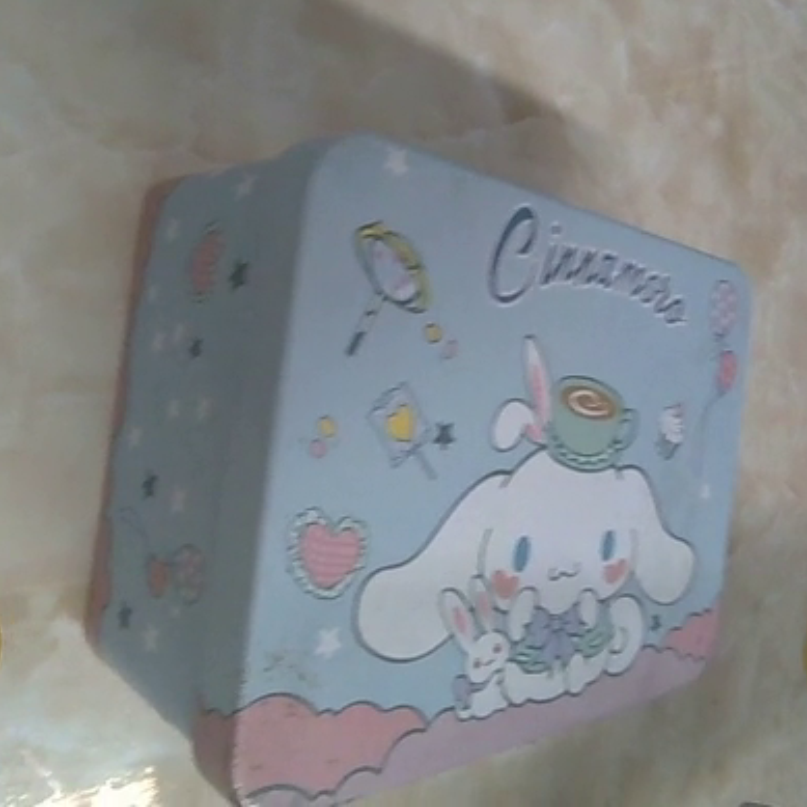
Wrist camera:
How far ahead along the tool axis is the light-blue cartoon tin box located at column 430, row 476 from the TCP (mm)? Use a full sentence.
Along the gripper's pointing direction, the light-blue cartoon tin box located at column 430, row 476 lies ahead of the fingertips by 68 mm.
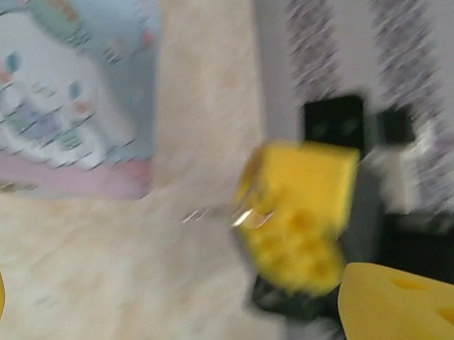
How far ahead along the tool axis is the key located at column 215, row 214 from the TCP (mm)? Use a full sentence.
Along the gripper's pointing direction, the key located at column 215, row 214 lies ahead of the fingertips by 311 mm.
